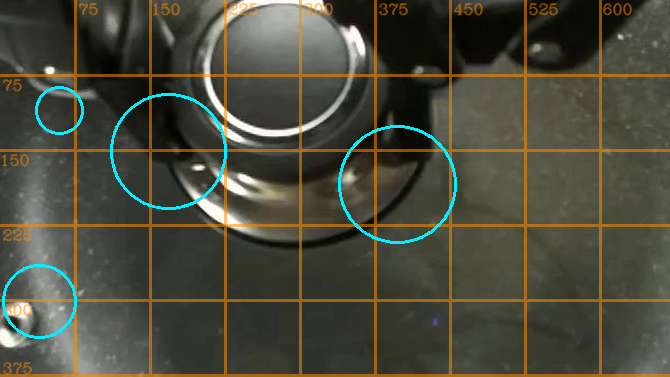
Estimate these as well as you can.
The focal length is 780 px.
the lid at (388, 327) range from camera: 25.2 cm
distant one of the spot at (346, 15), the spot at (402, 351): the spot at (402, 351)
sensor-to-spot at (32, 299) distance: 25.1 cm
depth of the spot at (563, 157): 25.3 cm
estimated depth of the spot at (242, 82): 16.8 cm
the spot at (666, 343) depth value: 22.6 cm
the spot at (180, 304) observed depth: 25.9 cm
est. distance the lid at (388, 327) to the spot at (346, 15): 16.5 cm
